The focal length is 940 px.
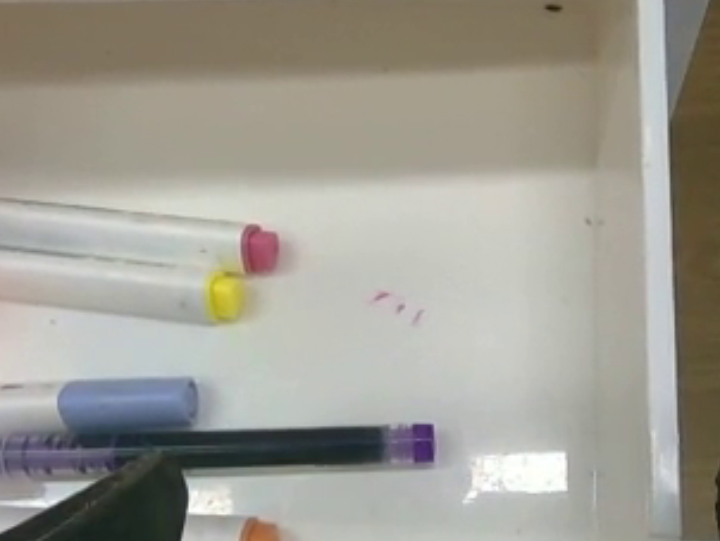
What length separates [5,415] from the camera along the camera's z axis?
233 mm

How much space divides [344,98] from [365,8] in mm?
29

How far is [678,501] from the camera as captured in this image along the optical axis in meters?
0.153

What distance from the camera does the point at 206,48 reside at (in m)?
0.274

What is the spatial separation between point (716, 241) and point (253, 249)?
25.2 centimetres

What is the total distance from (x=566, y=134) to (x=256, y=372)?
0.104 m

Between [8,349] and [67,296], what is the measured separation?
2.0 cm

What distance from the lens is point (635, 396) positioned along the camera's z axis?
0.570ft

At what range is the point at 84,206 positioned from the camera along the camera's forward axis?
0.850 ft

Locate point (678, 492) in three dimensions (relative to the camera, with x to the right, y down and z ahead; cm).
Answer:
(5.5, 3.8, 15.3)

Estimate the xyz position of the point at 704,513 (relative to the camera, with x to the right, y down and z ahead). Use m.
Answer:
(0.141, 0.099, 0.362)

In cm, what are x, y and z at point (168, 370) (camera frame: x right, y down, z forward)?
(-4.7, 2.5, 24.0)

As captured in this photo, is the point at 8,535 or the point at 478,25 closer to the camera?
the point at 8,535

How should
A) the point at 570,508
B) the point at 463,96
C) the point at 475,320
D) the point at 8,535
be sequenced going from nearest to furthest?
the point at 8,535 < the point at 570,508 < the point at 475,320 < the point at 463,96

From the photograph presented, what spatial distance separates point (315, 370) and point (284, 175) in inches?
2.18

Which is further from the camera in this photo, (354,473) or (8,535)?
(354,473)

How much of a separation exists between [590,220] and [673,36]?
52mm

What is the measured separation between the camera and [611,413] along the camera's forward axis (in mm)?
205

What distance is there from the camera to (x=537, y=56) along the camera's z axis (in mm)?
264

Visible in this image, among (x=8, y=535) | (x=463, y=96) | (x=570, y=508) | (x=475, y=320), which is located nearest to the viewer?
(x=8, y=535)

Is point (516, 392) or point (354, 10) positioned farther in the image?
point (354, 10)

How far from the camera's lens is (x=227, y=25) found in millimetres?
276

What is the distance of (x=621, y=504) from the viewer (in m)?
0.186
